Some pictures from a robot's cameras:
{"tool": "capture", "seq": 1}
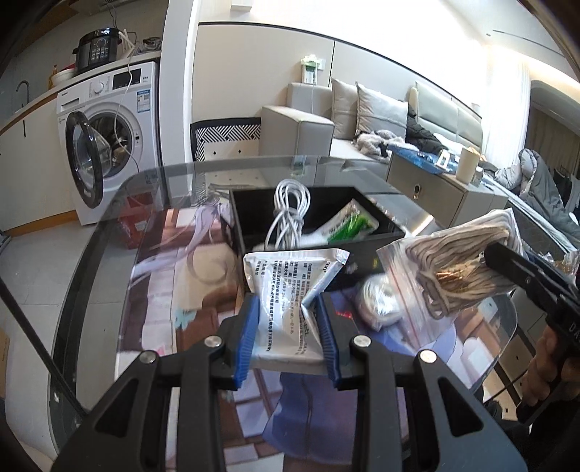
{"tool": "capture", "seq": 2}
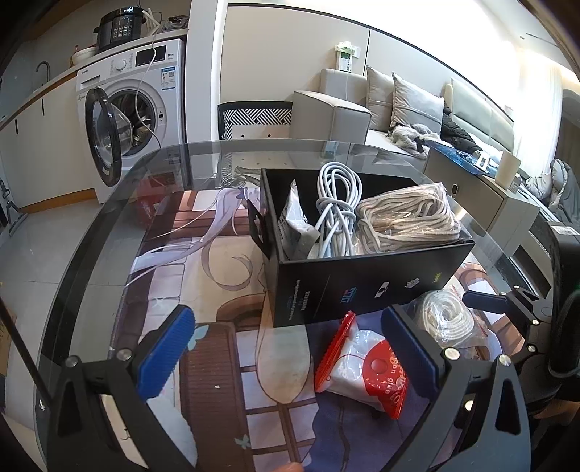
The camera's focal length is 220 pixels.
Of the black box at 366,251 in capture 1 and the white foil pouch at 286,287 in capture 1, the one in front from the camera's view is the white foil pouch.
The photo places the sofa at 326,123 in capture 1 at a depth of 916mm.
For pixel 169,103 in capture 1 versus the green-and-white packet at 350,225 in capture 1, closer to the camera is the green-and-white packet at 350,225 in capture 1.
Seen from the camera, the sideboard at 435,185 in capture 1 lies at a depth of 710mm.
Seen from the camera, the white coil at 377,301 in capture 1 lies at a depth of 209mm.
